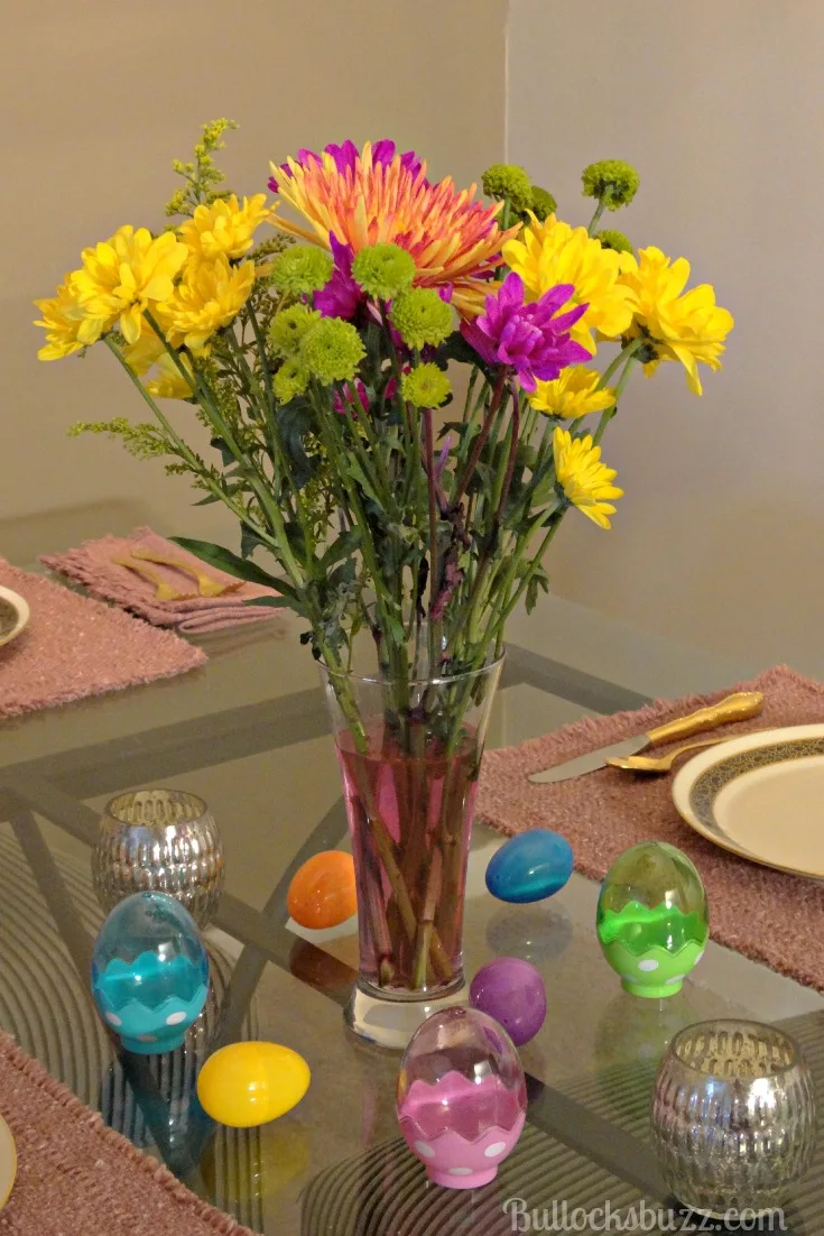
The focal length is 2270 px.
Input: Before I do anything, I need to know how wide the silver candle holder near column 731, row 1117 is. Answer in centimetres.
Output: Looks like 7.2 centimetres.
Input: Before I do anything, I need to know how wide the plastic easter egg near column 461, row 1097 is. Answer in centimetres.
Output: Looks like 6.0 centimetres.
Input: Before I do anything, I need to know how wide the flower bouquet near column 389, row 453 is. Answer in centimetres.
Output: Looks like 41.8 centimetres.
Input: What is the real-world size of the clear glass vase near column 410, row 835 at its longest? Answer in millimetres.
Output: I'd put the clear glass vase near column 410, row 835 at 187 millimetres.
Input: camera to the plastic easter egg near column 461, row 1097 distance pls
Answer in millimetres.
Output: About 1036 millimetres.
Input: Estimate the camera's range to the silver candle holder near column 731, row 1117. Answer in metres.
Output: Around 1.008 metres.
